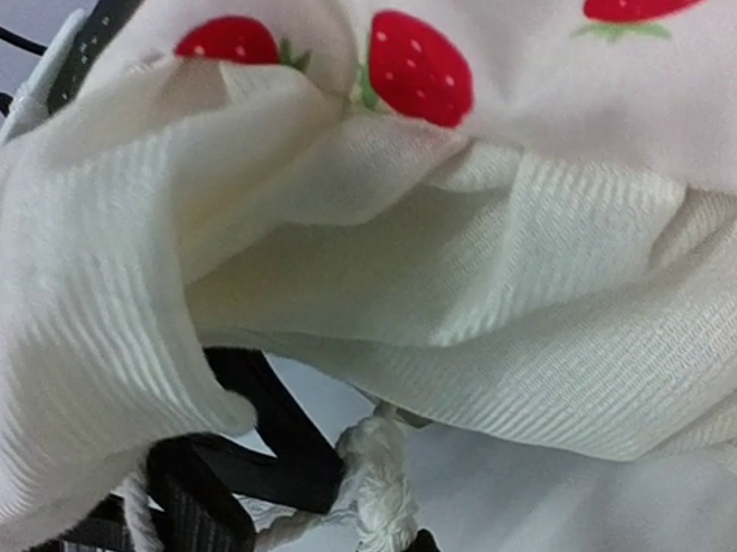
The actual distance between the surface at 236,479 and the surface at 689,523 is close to five inches.
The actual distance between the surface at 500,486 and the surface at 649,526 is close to two inches.
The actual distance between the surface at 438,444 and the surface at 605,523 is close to three inches.
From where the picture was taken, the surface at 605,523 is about six inches away.
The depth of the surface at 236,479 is five inches.
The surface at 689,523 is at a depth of five inches.
